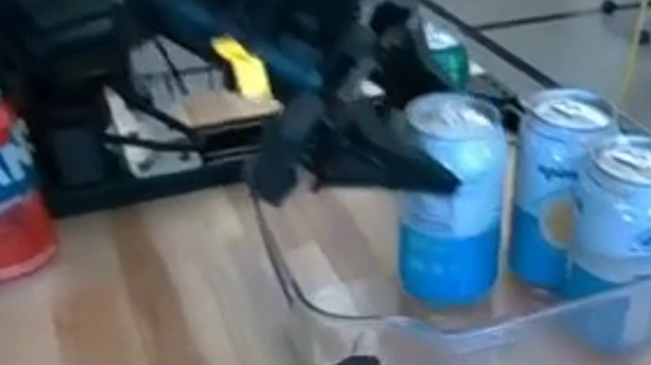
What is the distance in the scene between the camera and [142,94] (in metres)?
0.74

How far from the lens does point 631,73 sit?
3025 millimetres

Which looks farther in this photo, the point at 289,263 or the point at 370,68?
the point at 289,263

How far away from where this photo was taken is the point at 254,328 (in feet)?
1.62

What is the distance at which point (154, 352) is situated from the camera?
48.1cm

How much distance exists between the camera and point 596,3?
3.72 meters

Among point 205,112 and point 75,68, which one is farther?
point 205,112

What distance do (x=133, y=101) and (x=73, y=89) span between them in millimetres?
133

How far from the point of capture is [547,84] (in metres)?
2.96

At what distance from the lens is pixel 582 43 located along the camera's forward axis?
334.9cm

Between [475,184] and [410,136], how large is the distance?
0.05m

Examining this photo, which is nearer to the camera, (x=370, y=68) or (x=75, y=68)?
(x=370, y=68)

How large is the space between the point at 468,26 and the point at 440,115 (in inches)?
124.69

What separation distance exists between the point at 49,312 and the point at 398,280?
223 mm

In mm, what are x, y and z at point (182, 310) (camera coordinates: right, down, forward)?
(-90, 84, 514)

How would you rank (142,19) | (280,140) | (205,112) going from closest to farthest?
(280,140) < (142,19) < (205,112)

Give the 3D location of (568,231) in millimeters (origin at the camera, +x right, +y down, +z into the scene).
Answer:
(149, 29, 445)

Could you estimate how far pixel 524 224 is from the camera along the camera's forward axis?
1.561 feet

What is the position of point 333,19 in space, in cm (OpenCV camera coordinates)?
(0.7, -8.4, 41.4)

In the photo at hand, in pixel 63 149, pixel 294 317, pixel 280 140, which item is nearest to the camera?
pixel 280 140

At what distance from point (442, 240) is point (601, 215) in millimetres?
96

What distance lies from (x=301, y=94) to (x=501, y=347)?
0.645 ft

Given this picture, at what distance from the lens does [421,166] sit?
41.4cm
